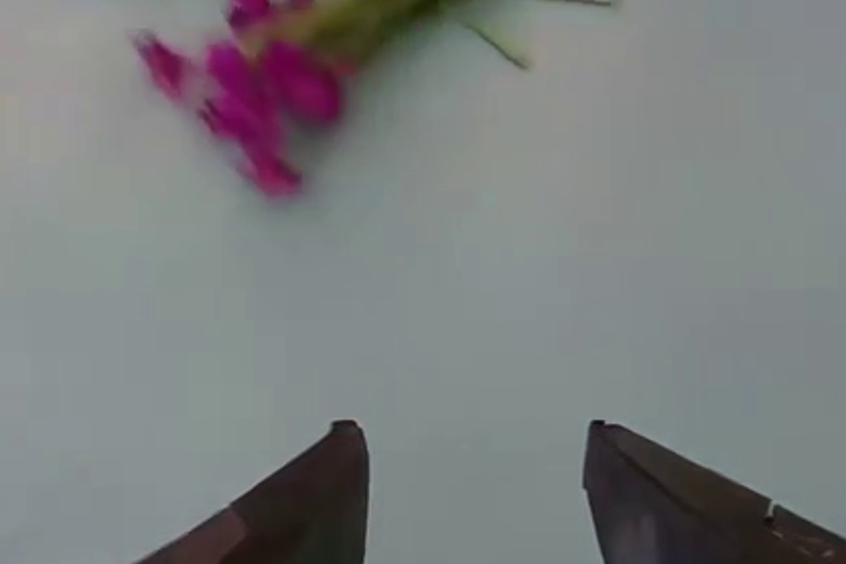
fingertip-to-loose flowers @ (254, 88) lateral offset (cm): left by 8.7
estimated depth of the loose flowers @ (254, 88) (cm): 29.8
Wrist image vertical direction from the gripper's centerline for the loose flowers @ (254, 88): up
